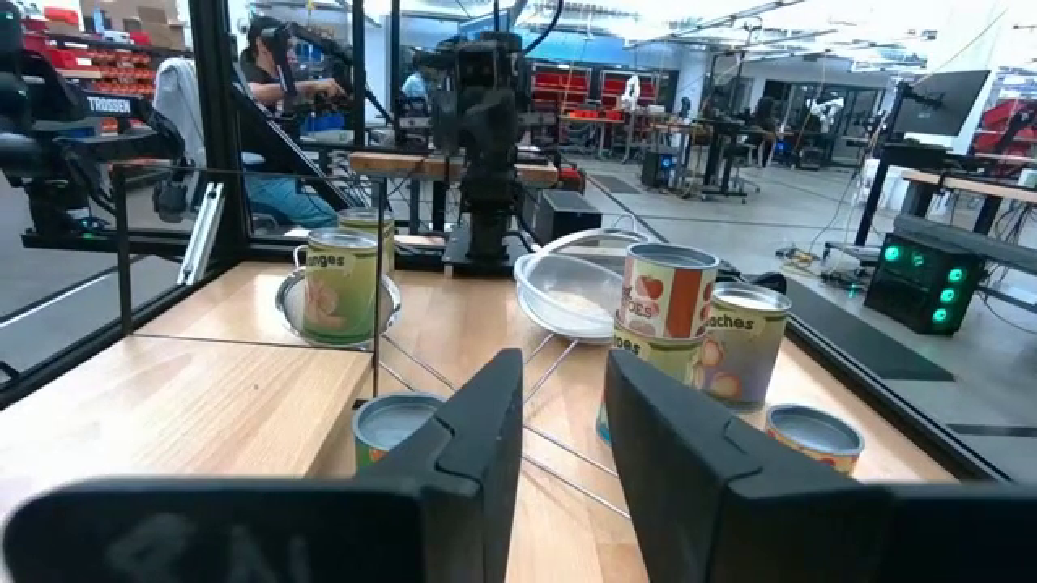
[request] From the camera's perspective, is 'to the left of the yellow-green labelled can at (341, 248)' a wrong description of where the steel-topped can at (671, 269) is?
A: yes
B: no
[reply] A: yes
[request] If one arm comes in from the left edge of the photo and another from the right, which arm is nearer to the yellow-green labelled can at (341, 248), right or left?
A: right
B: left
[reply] B: left
